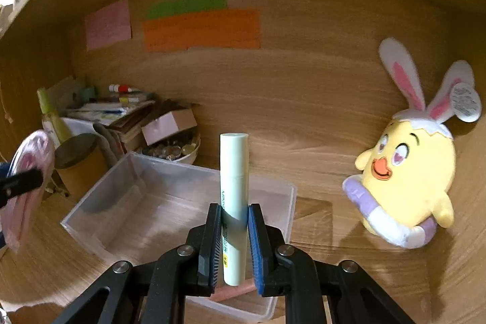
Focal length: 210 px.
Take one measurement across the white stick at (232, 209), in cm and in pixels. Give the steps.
Physical span ≈ 1.4 cm
Edges: (222, 209), (247, 209)
Apparent span = 247 − 222 = 25 px
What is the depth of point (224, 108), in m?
0.357
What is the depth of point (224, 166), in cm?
10.8
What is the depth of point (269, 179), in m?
0.254
